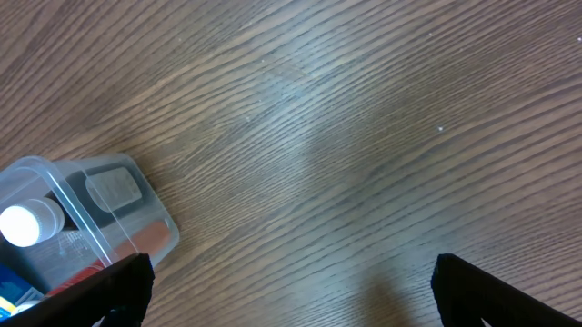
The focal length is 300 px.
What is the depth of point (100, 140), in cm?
30.7
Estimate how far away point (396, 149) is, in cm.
26.0
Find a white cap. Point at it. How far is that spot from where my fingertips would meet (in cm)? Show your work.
Where the fingertips would meet: pixel (287, 270), depth ≈ 9.5 cm
White cap: pixel (33, 218), depth ≈ 19.6 cm
Ahead = object depth - fingertip depth = 19.6 - 9.5 = 10.1 cm
Right of the fingertips ≈ -17.1 cm
Down from the fingertips ≈ 0.3 cm
Total distance = sqrt(ahead^2 + right^2 + down^2) = sqrt(10.1^2 + (-17.1)^2 + 0.3^2) = 19.9 cm
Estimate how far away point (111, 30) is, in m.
0.282
